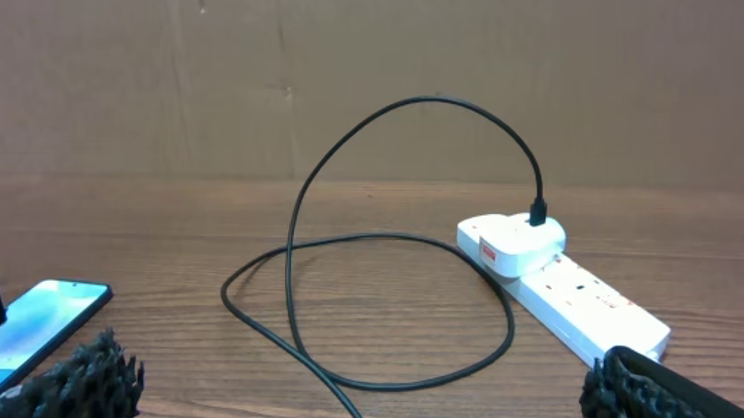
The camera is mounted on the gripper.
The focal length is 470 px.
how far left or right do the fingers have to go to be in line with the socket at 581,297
Right: 15.7 cm.
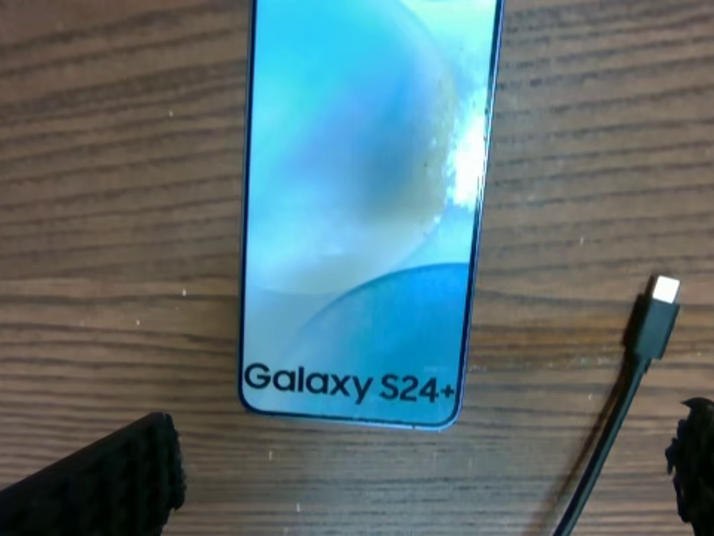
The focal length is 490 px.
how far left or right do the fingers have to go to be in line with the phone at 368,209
Left: 1.3 cm.
